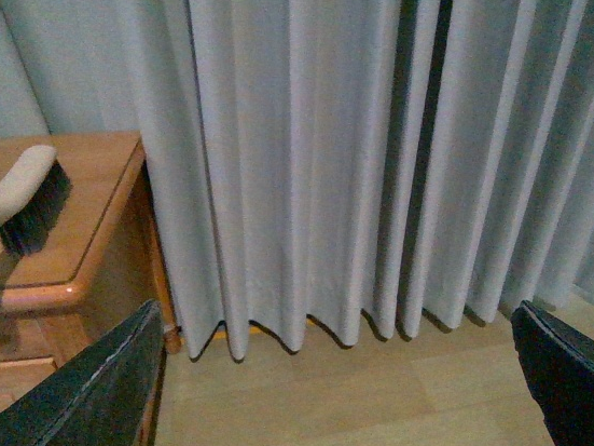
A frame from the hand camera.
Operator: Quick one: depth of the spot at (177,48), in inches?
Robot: ~26 inches
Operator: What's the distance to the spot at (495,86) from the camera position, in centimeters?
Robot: ~73 centimeters
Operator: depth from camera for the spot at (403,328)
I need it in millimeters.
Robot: ~1008 millimeters
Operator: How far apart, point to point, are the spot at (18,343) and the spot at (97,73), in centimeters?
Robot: ~44 centimeters
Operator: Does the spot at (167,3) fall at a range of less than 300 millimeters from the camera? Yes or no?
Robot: No
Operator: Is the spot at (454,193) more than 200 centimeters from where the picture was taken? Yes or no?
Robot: No
